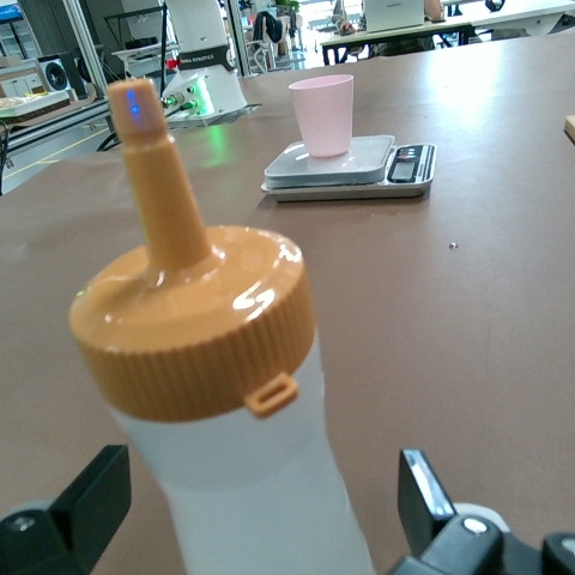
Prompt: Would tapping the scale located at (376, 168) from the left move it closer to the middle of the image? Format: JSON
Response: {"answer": "no"}

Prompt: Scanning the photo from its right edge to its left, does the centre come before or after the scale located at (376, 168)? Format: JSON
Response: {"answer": "after"}

